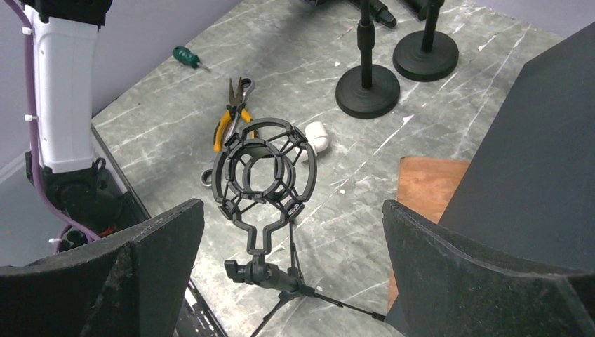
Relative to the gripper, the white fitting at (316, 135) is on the right.
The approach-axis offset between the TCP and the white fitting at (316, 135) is 10.5 inches.
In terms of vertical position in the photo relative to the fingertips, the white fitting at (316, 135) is further up.
